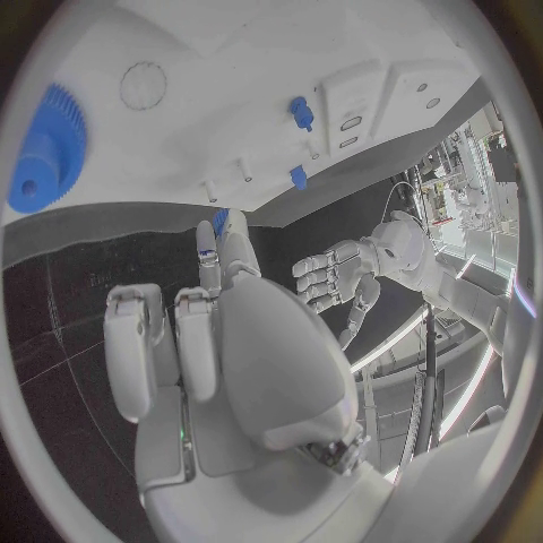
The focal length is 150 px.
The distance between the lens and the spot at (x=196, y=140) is 8.8 cm.
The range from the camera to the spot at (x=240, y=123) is 9.2 cm.
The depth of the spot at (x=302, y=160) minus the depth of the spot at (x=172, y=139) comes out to 10.8 cm.
